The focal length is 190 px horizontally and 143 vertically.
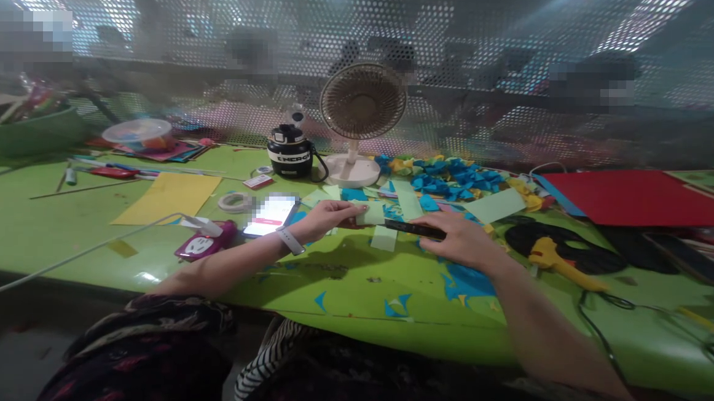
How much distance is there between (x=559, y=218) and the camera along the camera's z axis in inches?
21.81

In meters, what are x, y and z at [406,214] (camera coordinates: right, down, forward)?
(0.117, 0.046, 0.475)

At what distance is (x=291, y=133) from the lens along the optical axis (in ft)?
1.47

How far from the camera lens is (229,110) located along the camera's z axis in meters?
0.81

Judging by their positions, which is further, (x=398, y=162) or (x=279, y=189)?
(x=398, y=162)

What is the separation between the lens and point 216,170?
52.3 centimetres

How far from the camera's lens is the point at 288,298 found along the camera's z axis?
28.2 centimetres

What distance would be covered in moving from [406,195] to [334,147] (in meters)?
0.34

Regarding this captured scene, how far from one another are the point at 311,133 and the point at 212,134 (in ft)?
1.15

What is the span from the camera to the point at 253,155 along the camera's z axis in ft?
2.06

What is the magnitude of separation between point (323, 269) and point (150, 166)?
62.8cm

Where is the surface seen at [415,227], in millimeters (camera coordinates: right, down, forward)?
(94, 57, 319)

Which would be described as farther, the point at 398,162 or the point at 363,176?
the point at 398,162

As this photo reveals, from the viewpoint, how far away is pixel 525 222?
0.50 metres

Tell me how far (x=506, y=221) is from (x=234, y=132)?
89.8 cm

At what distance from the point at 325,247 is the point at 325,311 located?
0.448 feet

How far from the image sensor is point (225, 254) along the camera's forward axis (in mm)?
240

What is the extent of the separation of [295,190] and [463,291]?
1.501 ft

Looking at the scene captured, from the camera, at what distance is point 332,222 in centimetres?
29.0

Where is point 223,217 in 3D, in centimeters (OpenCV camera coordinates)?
(-29.7, 5.0, 39.4)
